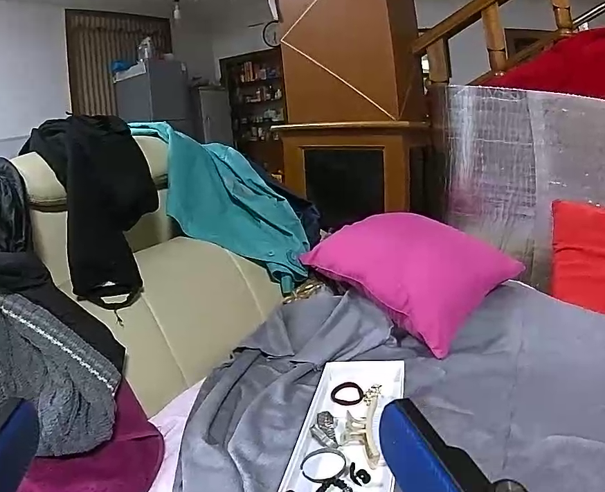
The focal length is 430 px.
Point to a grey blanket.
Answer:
(588, 418)

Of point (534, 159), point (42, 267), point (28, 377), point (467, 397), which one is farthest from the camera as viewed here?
point (534, 159)

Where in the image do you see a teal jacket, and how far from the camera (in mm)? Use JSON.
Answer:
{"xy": [228, 203], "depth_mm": 1031}

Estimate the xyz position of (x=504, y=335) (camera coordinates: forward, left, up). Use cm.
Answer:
(84.3, -44.9, -17.9)

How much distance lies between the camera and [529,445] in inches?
21.17

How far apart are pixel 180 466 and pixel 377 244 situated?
23.24 inches

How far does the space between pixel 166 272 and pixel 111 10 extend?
481.5 cm

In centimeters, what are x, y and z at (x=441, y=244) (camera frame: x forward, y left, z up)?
(89.7, -30.5, 0.7)

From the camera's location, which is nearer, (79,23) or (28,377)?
(28,377)

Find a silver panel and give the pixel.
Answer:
(588, 147)

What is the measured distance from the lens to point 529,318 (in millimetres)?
863

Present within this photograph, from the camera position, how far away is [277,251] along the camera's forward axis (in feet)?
3.18

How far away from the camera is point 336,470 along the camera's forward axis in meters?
0.51

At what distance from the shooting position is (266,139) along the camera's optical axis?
5.30m

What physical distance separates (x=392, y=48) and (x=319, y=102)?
293 mm

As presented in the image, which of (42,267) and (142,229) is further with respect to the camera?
(142,229)

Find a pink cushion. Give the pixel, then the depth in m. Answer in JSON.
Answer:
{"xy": [414, 269], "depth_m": 0.835}

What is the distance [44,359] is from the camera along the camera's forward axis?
20.33 inches

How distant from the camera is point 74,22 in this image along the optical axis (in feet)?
12.39

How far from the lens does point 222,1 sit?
4974 mm

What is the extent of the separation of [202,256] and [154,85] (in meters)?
3.98
